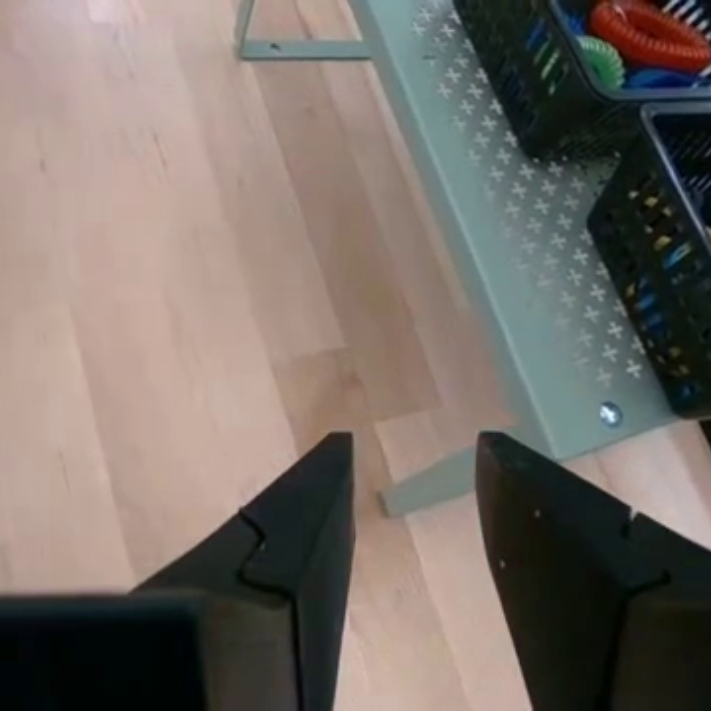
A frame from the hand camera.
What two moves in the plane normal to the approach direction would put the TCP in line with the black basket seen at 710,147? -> 12.3 cm to the right and 4.3 cm up in the tool frame.
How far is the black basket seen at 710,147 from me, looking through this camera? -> I'd estimate 24.7 cm.
